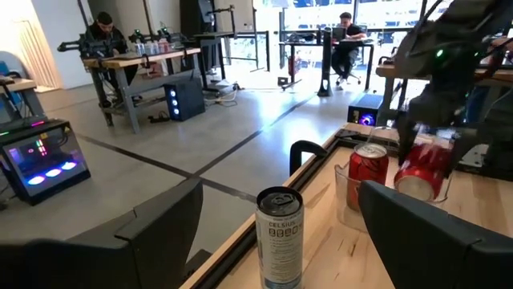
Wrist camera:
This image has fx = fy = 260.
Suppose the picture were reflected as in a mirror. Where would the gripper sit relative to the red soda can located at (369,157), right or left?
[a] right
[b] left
[a] right
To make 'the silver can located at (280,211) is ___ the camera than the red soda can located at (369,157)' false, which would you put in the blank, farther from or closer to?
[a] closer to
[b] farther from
[b] farther from
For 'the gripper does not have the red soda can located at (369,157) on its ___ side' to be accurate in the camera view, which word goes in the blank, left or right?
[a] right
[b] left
[b] left
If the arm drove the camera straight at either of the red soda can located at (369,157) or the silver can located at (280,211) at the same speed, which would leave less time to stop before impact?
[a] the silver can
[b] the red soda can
[a] the silver can
